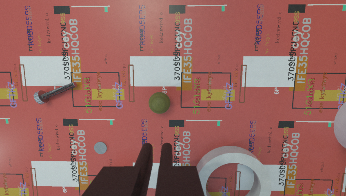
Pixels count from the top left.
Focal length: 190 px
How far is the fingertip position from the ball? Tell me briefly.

About 4.3 in.

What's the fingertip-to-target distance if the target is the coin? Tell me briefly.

Around 6.9 in to the coin.

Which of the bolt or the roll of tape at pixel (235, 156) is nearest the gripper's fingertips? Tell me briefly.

The roll of tape is the closer one.

